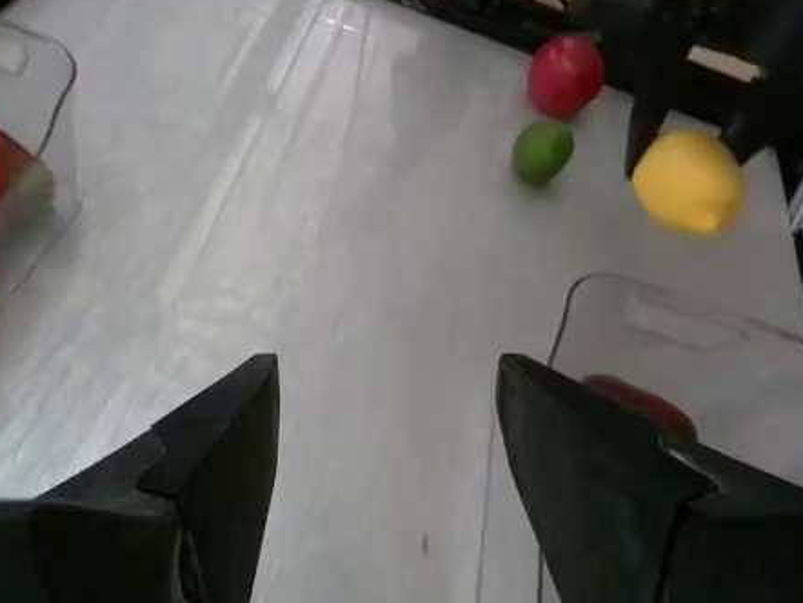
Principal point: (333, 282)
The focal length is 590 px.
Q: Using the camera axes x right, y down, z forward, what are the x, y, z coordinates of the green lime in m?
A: (0.169, -0.106, 0.477)
